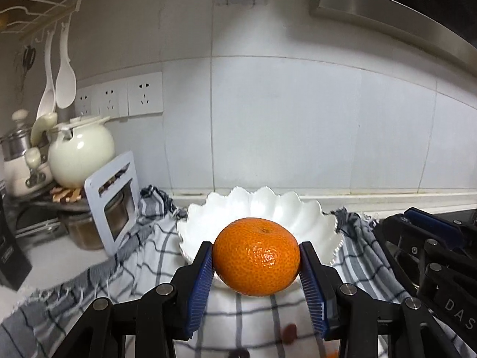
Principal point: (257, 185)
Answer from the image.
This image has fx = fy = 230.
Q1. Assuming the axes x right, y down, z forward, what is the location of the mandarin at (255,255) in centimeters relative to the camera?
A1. (0.0, 3.0, 9.8)

